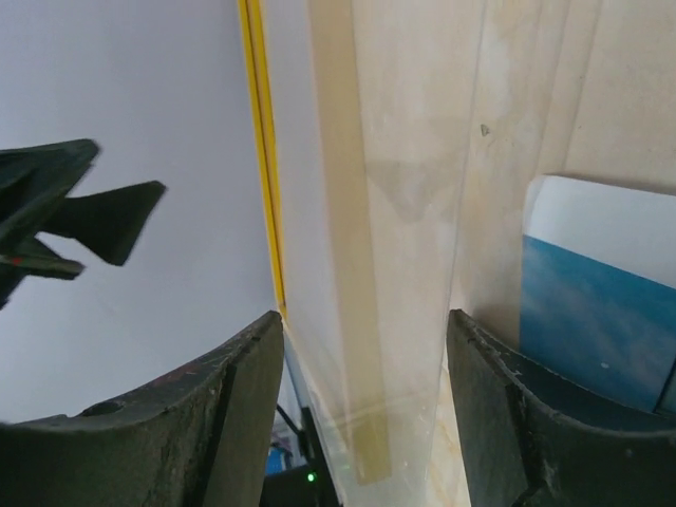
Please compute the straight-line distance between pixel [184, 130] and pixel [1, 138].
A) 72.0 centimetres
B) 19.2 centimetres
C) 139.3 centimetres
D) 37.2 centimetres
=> B) 19.2 centimetres
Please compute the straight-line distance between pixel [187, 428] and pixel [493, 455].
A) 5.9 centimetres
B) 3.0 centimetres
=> A) 5.9 centimetres
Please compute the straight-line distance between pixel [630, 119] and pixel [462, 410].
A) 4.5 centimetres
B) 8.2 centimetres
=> B) 8.2 centimetres
